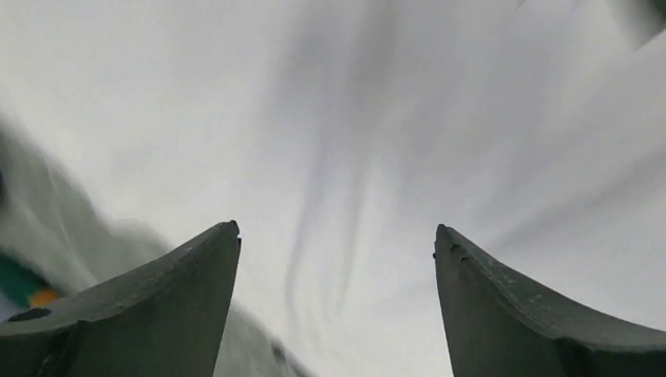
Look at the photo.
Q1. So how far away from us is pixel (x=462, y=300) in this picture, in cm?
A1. I'd say 10.8 centimeters.

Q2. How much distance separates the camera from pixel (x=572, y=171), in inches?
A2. The camera is 8.2 inches from pixel (x=572, y=171).

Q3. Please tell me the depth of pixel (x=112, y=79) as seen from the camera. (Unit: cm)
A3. 23.5 centimeters from the camera.

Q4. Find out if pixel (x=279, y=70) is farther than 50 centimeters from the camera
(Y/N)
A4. N

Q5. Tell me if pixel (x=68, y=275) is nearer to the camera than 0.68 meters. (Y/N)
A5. Y

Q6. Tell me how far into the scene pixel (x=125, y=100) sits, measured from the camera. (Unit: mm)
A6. Estimated at 239 millimeters.

